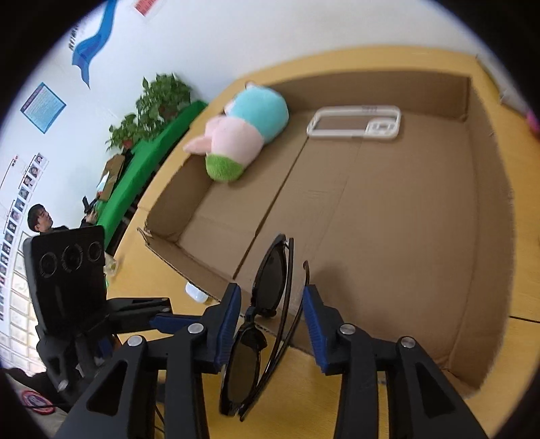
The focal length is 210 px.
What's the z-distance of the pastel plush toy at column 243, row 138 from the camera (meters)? Its depth is about 0.297 meters.
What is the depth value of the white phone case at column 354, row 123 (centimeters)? Somewhere near 26.8 centimeters.
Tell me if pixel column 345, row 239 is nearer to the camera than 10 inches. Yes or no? Yes.
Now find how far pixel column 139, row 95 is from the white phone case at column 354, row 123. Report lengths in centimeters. The distance is about 169.8 centimeters.
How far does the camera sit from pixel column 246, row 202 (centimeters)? The depth is 31.2 centimeters.
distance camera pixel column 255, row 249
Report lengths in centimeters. Pixel column 255, row 249 sits about 26.4 centimeters away.
